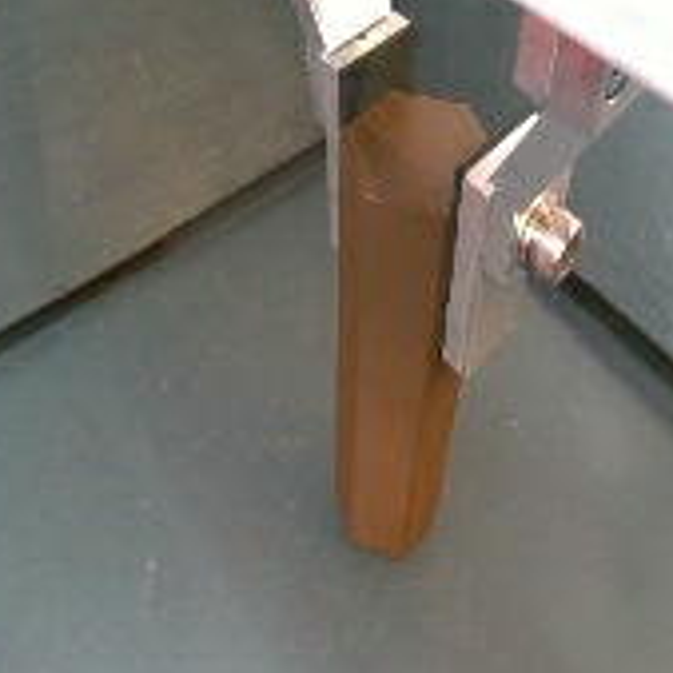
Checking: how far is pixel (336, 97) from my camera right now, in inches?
Around 5.4 in
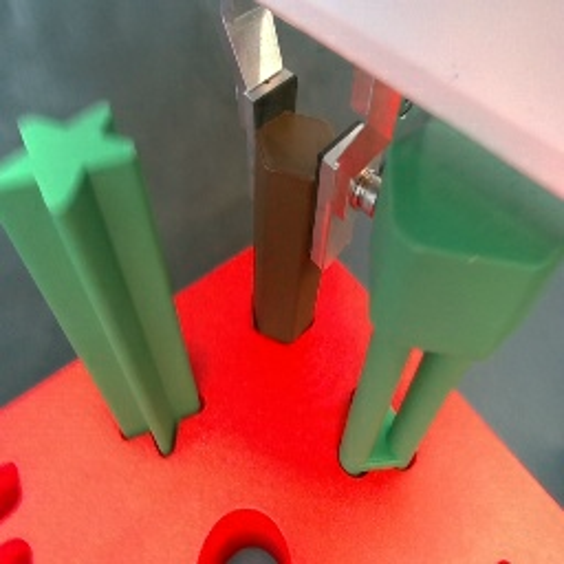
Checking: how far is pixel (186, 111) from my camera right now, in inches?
Around 9.5 in
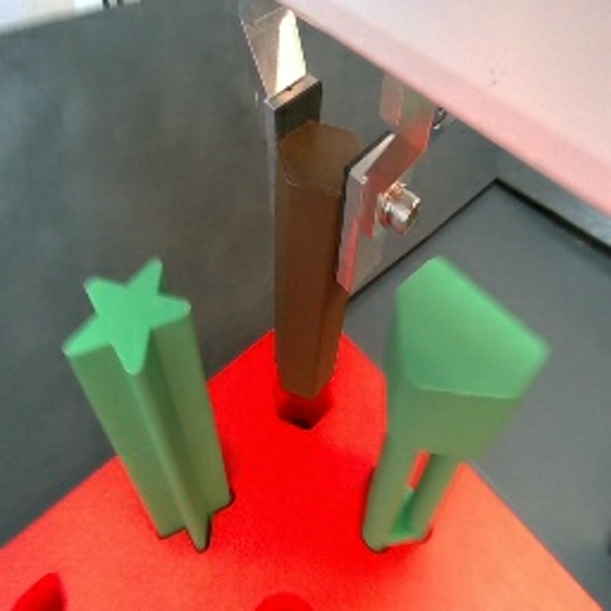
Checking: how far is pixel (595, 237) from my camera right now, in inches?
Around 14.3 in
